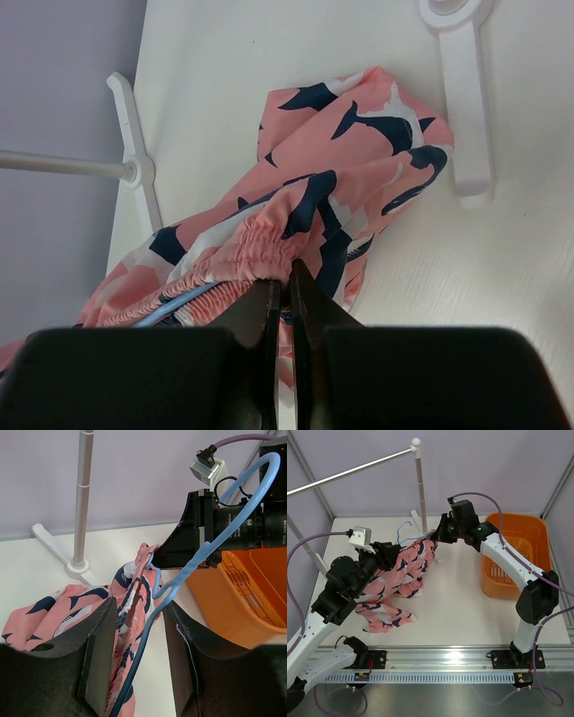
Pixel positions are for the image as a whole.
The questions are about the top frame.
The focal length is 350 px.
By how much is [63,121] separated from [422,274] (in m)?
0.607

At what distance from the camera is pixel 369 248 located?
0.375m

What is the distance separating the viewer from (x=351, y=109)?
1.088ft

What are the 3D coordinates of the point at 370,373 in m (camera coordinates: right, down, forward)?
(0.007, 0.014, 0.031)

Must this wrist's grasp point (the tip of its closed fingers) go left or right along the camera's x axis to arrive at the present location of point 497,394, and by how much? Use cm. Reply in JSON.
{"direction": "right", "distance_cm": 2.0}

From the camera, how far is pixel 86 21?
565 mm

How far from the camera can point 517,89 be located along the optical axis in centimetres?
29.9

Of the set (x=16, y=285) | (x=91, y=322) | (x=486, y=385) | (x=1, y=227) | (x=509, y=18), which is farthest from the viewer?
(x=16, y=285)

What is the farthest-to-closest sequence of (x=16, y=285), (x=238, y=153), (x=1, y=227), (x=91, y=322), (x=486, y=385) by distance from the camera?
1. (x=16, y=285)
2. (x=1, y=227)
3. (x=238, y=153)
4. (x=91, y=322)
5. (x=486, y=385)

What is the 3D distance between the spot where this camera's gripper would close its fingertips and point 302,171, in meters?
0.197

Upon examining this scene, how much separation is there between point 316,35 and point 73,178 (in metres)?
0.497

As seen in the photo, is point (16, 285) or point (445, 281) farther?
point (16, 285)

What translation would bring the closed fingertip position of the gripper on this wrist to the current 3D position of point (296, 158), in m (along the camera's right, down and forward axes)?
(0.008, -0.079, 0.196)

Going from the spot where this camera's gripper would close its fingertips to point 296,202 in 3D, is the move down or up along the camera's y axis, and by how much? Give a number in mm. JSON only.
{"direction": "up", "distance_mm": 26}

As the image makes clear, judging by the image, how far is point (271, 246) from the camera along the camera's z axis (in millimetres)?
127

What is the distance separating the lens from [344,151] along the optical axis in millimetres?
314

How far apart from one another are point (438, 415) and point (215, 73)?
540mm

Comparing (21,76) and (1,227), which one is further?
(1,227)

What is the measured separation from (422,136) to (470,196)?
2.69 inches

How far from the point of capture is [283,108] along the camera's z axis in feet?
1.248

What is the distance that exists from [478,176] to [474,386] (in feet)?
1.016

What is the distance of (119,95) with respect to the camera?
609mm

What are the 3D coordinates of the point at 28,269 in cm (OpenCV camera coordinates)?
(-46.5, 8.9, 61.5)

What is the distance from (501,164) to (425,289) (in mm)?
134

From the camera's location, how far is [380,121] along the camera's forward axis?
30.8 centimetres

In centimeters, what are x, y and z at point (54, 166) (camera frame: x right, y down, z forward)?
(-32.8, -7.3, 48.2)

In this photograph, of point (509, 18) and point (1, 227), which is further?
point (1, 227)
